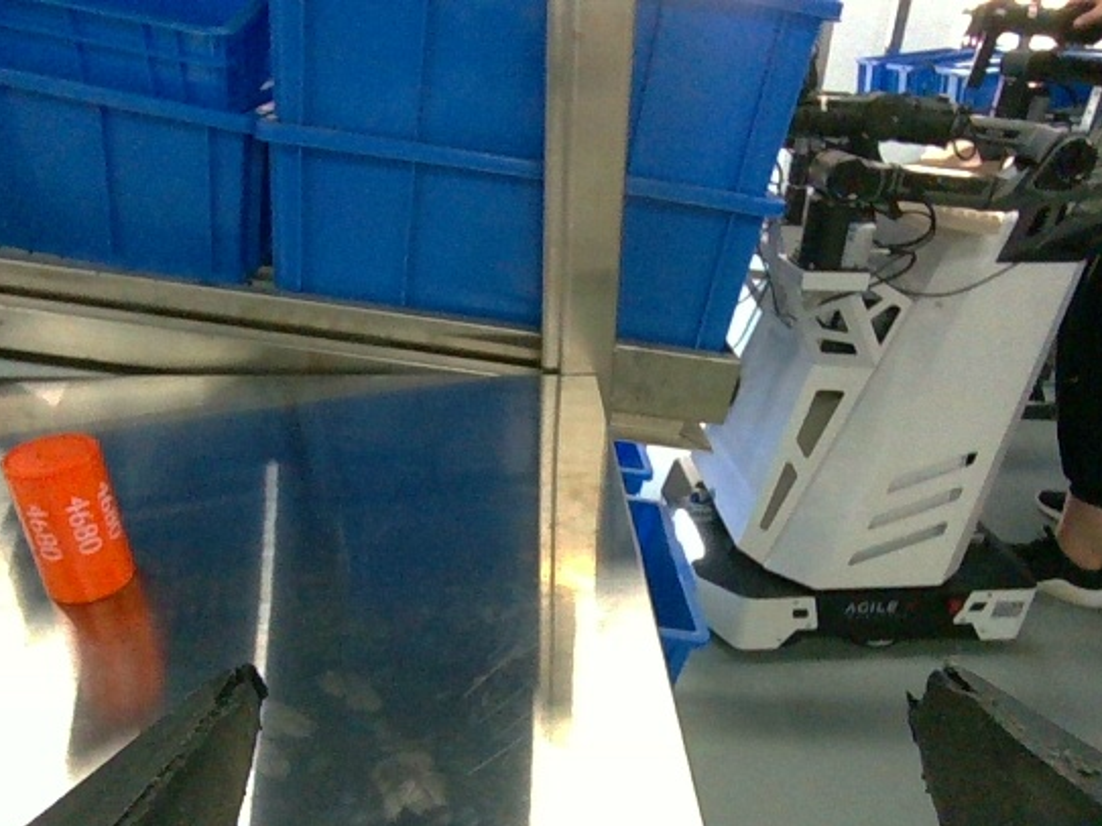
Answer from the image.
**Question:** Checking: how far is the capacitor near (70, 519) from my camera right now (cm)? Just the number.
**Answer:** 42.5

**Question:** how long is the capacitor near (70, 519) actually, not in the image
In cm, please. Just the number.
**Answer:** 9.5

